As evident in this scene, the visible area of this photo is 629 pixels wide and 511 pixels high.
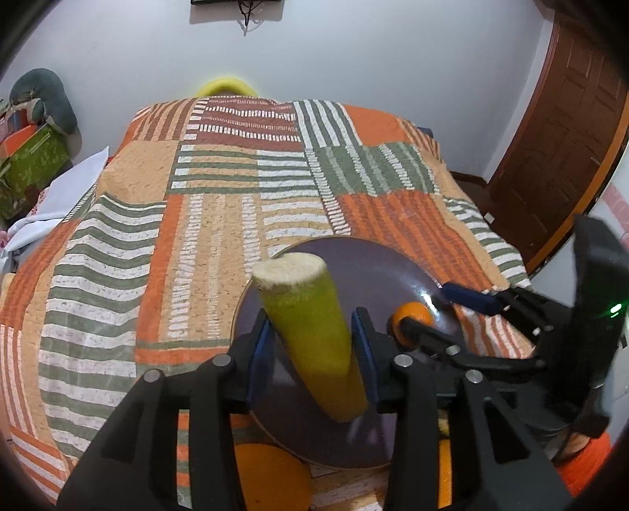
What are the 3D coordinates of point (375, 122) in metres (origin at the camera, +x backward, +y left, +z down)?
(-0.429, -0.121, -0.265)

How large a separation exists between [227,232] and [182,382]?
0.648 ft

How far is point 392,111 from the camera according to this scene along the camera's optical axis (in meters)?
1.183

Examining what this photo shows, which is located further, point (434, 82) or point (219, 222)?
point (434, 82)

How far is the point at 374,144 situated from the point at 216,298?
36.8 centimetres

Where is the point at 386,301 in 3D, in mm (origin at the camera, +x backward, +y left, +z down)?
(-205, -62, 42)

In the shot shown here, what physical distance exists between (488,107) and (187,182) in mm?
1946

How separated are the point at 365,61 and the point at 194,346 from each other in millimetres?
1332

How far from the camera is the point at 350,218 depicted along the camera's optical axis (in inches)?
11.22

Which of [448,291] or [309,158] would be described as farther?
[309,158]

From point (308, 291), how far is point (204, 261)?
155 mm

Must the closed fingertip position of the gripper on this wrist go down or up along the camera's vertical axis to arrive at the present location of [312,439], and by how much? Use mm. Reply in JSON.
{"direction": "down", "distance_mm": 85}

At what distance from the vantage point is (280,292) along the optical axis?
0.095 metres

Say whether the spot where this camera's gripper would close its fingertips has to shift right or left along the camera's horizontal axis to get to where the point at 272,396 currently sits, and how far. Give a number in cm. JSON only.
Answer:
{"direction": "left", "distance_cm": 2.8}

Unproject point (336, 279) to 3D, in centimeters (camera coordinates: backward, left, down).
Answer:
(-20.5, -1.8, 2.2)

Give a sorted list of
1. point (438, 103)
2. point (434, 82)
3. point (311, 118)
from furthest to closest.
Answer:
1. point (438, 103)
2. point (434, 82)
3. point (311, 118)

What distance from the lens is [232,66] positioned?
0.812m

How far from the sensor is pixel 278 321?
10.0 centimetres

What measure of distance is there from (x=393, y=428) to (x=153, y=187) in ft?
1.179

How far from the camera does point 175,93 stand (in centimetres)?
81.9

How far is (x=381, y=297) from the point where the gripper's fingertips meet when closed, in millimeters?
96

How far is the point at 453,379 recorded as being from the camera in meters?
0.065

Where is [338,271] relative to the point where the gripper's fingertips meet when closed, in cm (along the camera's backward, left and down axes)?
(-7.8, -2.0, -2.0)

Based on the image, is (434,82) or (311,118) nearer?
(311,118)

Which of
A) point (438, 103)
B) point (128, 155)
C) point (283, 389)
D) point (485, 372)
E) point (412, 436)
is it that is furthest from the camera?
point (438, 103)

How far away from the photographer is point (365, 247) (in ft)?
0.728

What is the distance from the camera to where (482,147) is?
149.1 cm
